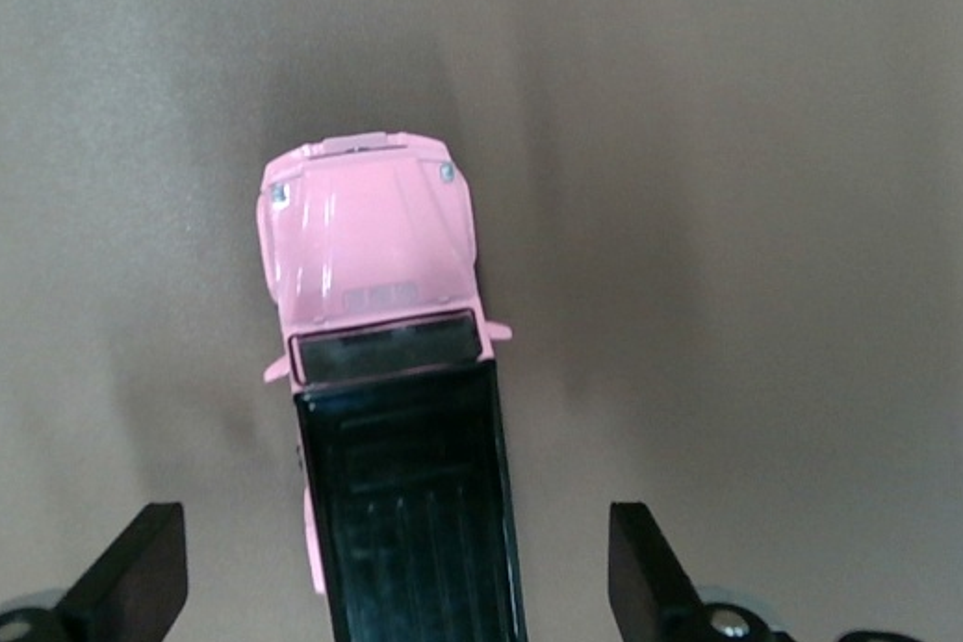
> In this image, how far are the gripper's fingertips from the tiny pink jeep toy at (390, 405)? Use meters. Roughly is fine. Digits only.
0.03
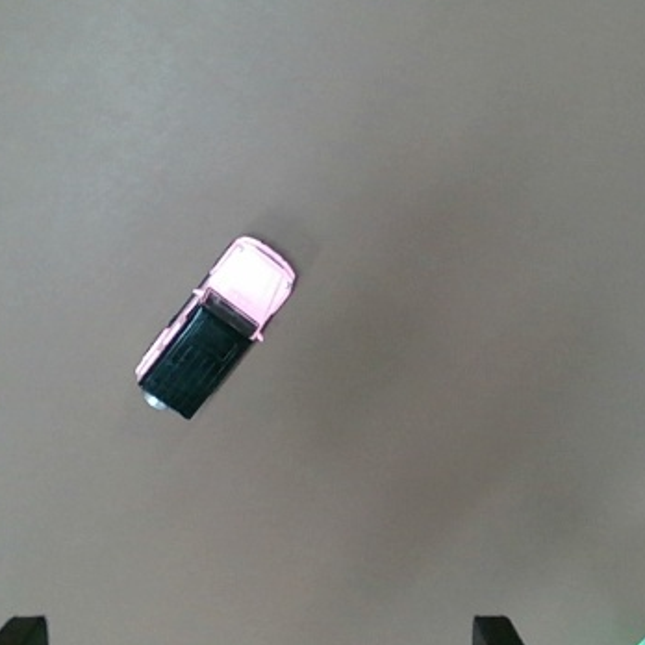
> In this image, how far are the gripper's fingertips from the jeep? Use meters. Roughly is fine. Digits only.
0.32
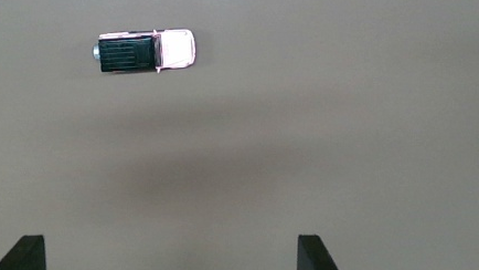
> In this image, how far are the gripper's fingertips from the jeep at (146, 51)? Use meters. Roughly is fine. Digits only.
0.40
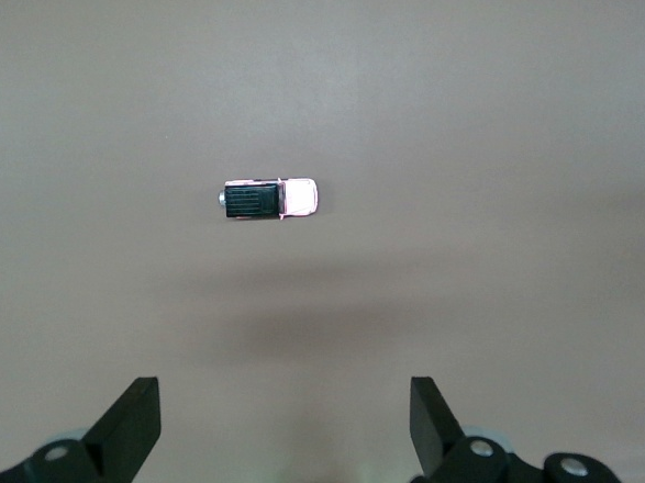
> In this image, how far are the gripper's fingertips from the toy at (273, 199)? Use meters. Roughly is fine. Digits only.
0.42
